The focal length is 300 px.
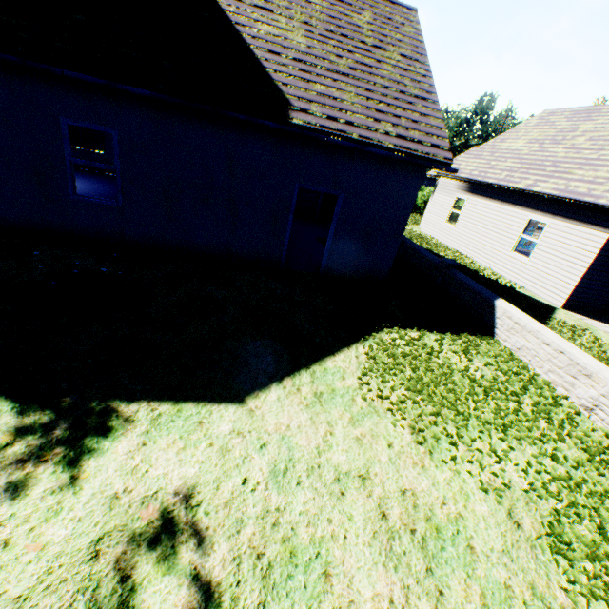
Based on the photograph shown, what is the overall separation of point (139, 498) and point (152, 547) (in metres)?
0.44

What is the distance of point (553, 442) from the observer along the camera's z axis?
4508 millimetres

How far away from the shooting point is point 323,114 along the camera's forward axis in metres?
6.90

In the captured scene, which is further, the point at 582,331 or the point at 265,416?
the point at 582,331

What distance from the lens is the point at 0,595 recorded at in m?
2.04

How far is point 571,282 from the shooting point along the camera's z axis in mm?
10469

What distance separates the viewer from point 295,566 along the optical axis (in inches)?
99.1

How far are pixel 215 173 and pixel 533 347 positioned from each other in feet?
25.9

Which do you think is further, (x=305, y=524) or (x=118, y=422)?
(x=118, y=422)

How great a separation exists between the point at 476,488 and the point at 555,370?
3763mm

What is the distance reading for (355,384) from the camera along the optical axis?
15.5 feet

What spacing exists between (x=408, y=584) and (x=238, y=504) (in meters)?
1.60

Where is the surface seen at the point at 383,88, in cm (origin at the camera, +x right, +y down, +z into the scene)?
(204, -564, 793)

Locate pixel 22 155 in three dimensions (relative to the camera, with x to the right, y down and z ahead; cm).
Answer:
(-584, -308, 630)

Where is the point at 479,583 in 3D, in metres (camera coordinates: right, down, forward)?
(1.54, 2.47, 2.69)

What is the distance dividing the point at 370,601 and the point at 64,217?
8.71 meters

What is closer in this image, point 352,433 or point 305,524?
point 305,524

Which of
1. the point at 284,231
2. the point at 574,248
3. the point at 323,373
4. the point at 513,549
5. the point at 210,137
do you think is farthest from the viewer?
the point at 574,248

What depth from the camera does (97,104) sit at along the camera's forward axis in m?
6.09

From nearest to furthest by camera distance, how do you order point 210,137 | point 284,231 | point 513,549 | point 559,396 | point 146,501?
point 146,501 → point 513,549 → point 559,396 → point 210,137 → point 284,231

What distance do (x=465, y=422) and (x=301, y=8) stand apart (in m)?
10.9

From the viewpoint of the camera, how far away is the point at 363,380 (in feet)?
16.0

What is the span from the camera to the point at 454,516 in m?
3.19
